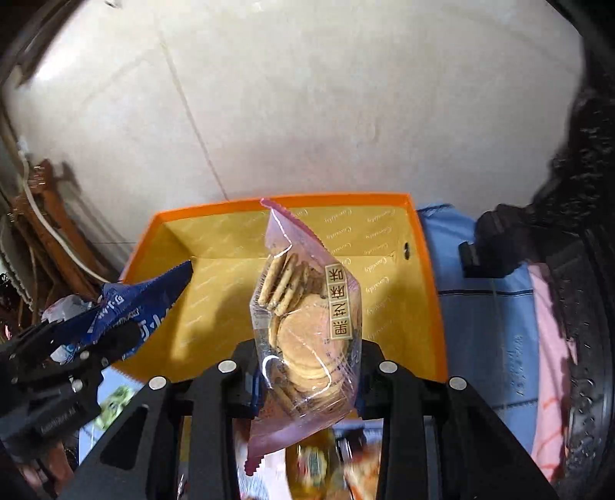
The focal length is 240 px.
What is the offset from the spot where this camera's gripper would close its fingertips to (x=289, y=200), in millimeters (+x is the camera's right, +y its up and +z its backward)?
(-24, 105, -129)

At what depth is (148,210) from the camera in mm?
412

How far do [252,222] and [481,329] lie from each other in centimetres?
33.4

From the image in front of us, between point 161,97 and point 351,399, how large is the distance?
1.211ft

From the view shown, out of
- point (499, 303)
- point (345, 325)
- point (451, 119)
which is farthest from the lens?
point (499, 303)

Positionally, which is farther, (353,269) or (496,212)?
(353,269)

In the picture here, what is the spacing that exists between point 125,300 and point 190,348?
7.79 inches

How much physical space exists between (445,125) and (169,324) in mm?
453

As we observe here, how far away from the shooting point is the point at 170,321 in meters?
0.300

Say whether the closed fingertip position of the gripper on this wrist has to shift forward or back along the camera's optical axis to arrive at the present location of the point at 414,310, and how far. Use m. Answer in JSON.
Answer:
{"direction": "forward", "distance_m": 0.088}

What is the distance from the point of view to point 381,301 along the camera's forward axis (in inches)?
11.49

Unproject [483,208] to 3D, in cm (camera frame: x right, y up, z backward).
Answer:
(27.5, 8.3, -29.2)

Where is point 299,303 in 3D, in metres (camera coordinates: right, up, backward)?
(-0.004, -0.016, -0.090)

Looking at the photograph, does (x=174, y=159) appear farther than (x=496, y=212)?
Yes

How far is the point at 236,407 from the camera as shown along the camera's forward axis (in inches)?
2.43

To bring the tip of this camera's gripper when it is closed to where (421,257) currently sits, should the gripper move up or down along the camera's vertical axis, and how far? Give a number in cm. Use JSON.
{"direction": "up", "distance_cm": 4.0}

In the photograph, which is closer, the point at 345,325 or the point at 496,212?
the point at 345,325

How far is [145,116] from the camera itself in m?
0.233

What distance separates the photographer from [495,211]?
0.224 m

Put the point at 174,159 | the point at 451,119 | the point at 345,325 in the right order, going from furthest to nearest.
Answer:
the point at 174,159, the point at 451,119, the point at 345,325

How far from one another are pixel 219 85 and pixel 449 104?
10.44 inches

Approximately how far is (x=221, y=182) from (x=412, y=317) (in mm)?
326

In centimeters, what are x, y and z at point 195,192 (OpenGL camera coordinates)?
(-19.6, 11.9, -36.0)

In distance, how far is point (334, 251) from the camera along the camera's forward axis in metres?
0.327

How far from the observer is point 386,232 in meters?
0.282

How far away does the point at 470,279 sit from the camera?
0.286 metres

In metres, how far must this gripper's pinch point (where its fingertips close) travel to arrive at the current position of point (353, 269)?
0.205
